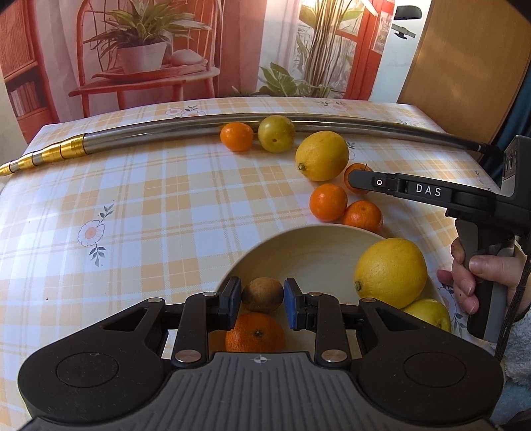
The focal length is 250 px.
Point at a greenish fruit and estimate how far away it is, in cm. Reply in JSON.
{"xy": [276, 133], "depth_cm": 27.1}
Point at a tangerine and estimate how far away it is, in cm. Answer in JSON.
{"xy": [254, 333], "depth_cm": 13.7}
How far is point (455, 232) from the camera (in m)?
0.25
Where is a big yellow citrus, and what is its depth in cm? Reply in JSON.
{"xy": [392, 271], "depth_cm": 15.1}
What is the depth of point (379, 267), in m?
0.16
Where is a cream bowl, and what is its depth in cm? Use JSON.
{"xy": [298, 245], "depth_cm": 19.5}
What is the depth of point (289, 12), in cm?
47.8
